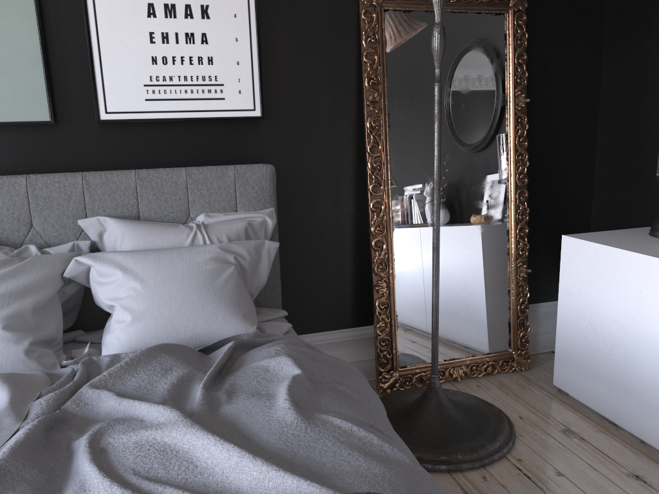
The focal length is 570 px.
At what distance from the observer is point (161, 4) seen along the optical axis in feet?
8.66

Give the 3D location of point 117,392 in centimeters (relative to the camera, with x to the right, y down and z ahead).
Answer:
(-64, 40, 171)

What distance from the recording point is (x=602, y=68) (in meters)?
3.46

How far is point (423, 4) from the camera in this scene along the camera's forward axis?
2991 mm

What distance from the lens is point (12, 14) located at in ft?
8.12

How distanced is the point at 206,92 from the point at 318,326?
139 cm

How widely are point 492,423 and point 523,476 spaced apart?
0.35m

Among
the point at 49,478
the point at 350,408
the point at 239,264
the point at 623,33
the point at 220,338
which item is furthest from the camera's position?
the point at 623,33

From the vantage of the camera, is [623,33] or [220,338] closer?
[220,338]

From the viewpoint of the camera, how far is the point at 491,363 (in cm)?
338

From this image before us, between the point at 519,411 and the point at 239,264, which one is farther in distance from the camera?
the point at 519,411

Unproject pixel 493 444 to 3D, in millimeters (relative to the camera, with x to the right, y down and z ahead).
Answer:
(734, 833, 2556)

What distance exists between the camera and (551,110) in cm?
341

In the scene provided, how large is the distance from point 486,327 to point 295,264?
3.92 feet

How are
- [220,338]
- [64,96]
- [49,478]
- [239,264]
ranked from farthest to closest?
[64,96]
[239,264]
[220,338]
[49,478]

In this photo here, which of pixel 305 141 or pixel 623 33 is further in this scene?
pixel 623 33

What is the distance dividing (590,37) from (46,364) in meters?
3.36

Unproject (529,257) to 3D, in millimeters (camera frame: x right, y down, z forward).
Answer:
(1258, -5, 3580)

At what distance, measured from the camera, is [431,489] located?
1.37m

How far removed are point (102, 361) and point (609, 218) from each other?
9.86 feet

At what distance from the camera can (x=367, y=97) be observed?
2.99 metres

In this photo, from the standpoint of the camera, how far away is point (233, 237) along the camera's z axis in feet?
8.77

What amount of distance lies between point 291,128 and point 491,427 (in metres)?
1.79
